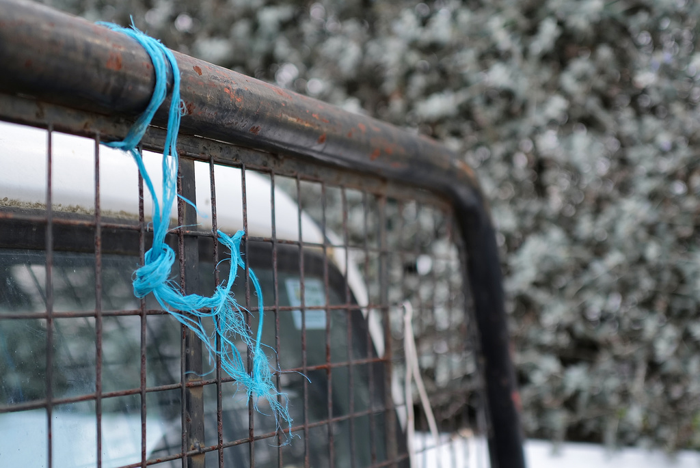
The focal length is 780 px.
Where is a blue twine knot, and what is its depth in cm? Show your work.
Location: (165, 254)
Endpoints: (109, 23), (284, 443)
Apparent span = sqrt((284 - 109)^2 + (443 - 23)^2) = 455 px
Actual span ≈ 35.5 cm
Distance = focal length * actual span / apparent span = 780 * 35.5 / 455 = 60.9 cm
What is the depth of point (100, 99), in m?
0.554
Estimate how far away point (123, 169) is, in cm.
96.9
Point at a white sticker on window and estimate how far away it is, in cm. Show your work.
Location: (309, 301)
Endpoints: (298, 279), (316, 329)
Apparent span = sqrt((316 - 298)^2 + (329 - 279)^2) = 53 px
Actual span ≈ 7.7 cm
Distance = focal length * actual span / apparent span = 780 * 7.7 / 53 = 113.3 cm
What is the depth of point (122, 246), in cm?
91.3
